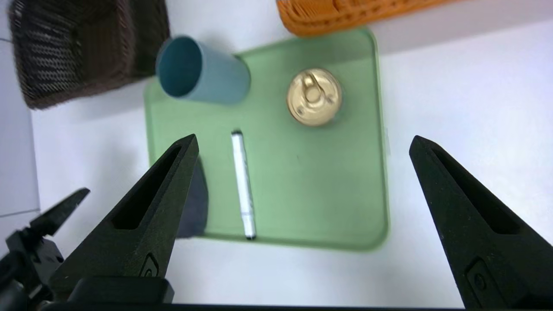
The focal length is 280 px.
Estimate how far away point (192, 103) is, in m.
0.447
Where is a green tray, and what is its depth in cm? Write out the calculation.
Position in the image: (317, 165)
Endpoints: (258, 49), (273, 242)
Size in the image = sqrt((273 - 258)^2 + (242 - 49)^2) = 194 px
Actual size ≈ 27.0 cm
Depth = focal length * actual size / size in the image = 280 * 27.0 / 194 = 39.0 cm
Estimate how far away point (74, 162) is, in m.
0.603
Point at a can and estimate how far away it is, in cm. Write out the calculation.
Position in the image: (313, 99)
Endpoints: (314, 68), (314, 126)
Size in the image = 126 - 68 = 58 px
Actual size ≈ 6.5 cm
Depth = focal length * actual size / size in the image = 280 * 6.5 / 58 = 31.4 cm
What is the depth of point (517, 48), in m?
0.267
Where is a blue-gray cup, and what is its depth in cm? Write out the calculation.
Position in the image: (189, 65)
Endpoints: (157, 57), (246, 95)
Size in the image = sqrt((246 - 157)^2 + (95 - 57)^2) = 97 px
Actual size ≈ 12.1 cm
Depth = focal length * actual size / size in the image = 280 * 12.1 / 97 = 34.9 cm
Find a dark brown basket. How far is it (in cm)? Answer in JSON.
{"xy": [89, 41], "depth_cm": 54.4}
